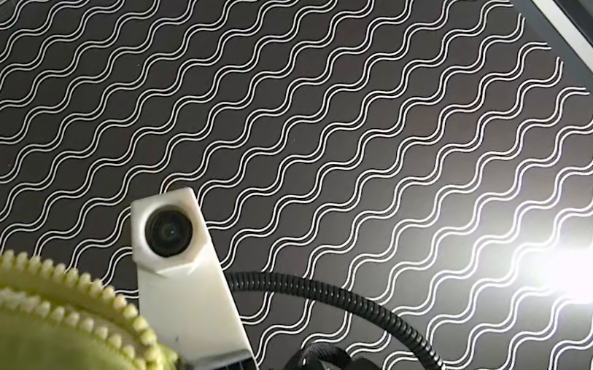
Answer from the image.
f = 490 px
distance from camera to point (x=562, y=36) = 0.915 m
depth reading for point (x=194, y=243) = 0.218 m
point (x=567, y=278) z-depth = 0.843 m
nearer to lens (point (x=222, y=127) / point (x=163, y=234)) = point (x=163, y=234)
